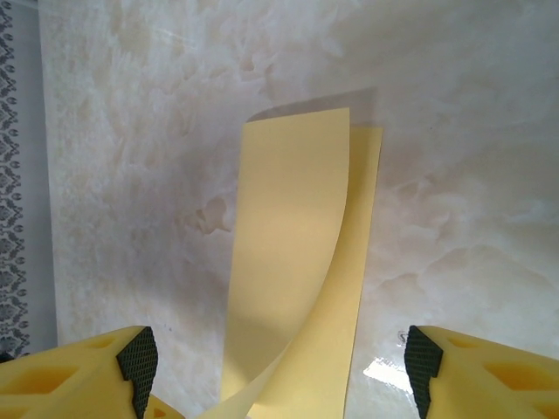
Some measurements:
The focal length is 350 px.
Along the approach vector, what's the offset from the TCP to the yellow sheet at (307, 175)?
(A) 238 millimeters
(B) 115 millimeters
(C) 492 millimeters
(D) 1017 millimeters
Answer: B
Shift the hand to face the yellow sheet: how much over and up or down? A rough figure will do.
Answer: 16 millimeters right, then 7 millimeters up
